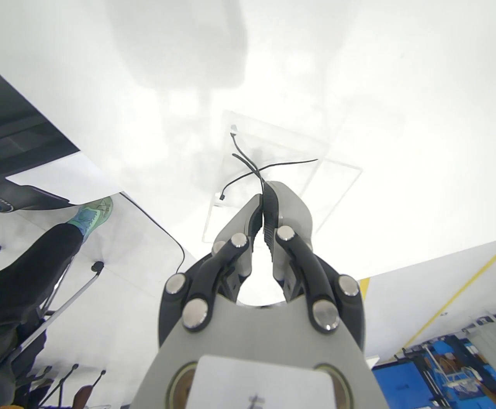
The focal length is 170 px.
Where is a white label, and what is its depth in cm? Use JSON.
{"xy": [223, 382], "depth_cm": 4.2}
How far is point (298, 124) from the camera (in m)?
0.138
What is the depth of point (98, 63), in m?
0.103
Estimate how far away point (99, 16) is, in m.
0.092
